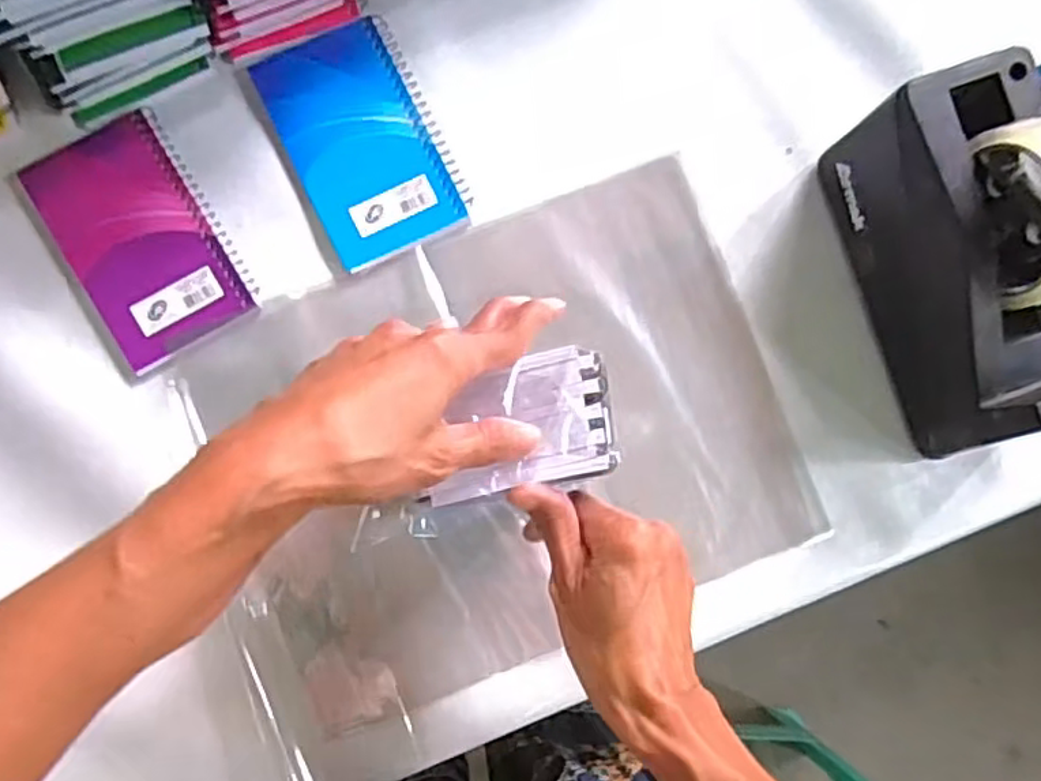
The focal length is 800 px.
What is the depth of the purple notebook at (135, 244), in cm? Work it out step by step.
Opposite edges: (73, 141), (194, 342)
Physical size: about 13.7 cm
Size in pixels = sqrt((194 - 73)^2 + (342 - 141)^2) = 235 px
Distance = focal length * physical size / size in pixels = 800 * 13.7 / 235 = 46.6 cm
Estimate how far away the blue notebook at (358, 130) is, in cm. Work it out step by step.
Opposite edges: (310, 40), (409, 248)
Physical size: about 13.8 cm
Size in pixels = sqrt((409 - 310)^2 + (248 - 40)^2) = 230 px
Distance = focal length * physical size / size in pixels = 800 * 13.8 / 230 = 48.0 cm
